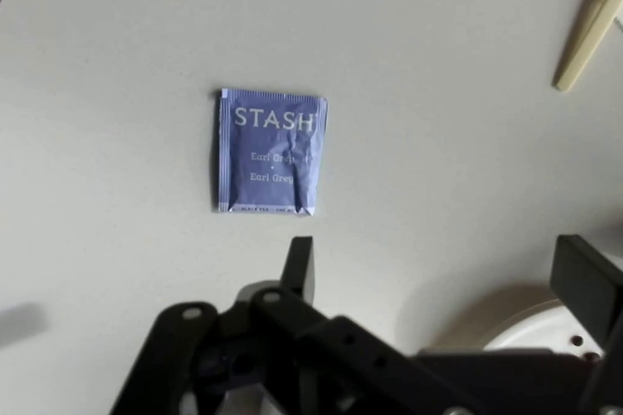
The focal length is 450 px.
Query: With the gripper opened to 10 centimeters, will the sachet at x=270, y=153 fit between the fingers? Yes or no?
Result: Yes.
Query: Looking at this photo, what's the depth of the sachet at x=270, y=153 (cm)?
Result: 28 centimeters.
